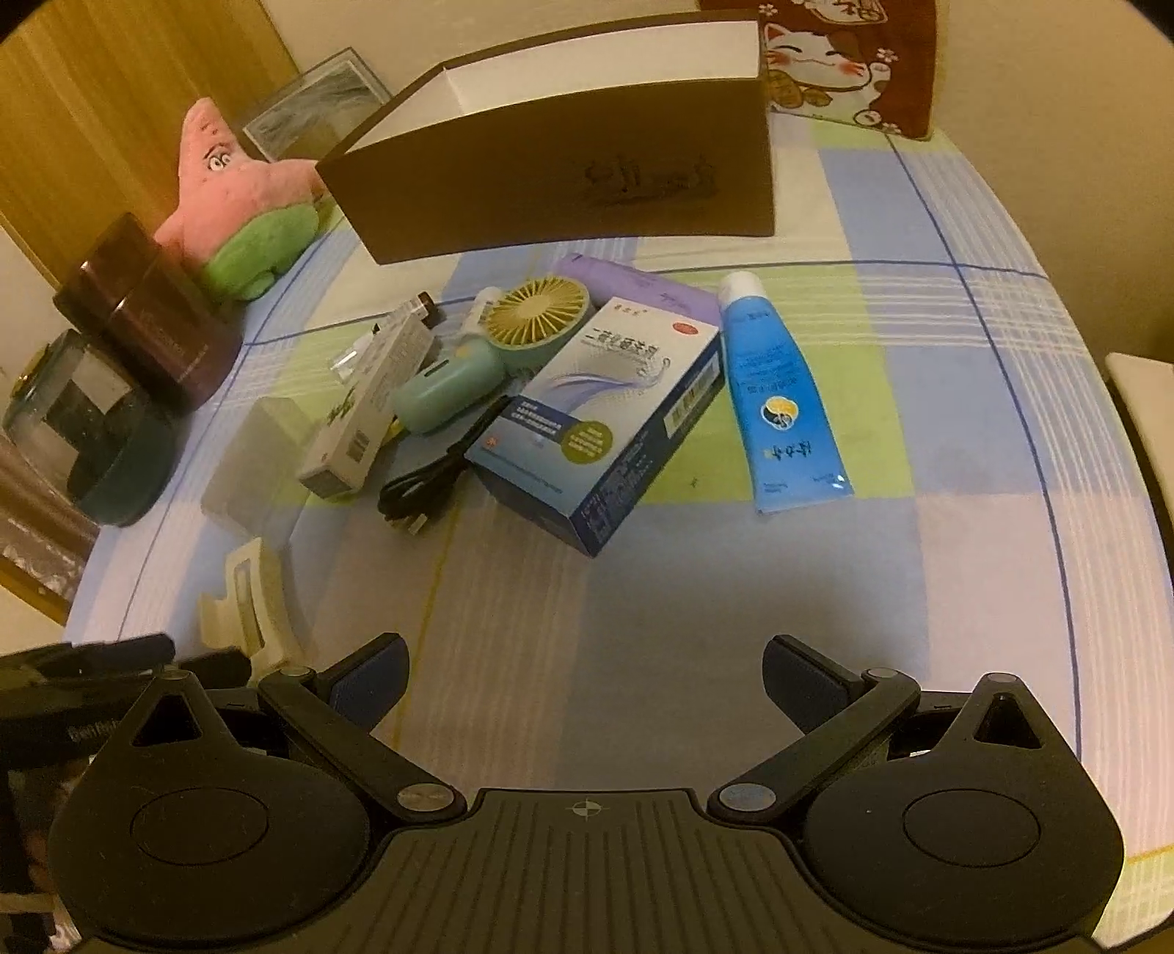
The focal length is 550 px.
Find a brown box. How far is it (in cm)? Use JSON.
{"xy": [642, 133], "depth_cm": 27.8}
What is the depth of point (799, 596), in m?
0.211
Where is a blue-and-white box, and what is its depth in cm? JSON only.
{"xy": [585, 439], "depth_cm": 22.9}
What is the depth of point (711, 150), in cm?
27.8
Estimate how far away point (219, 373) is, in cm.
42.6
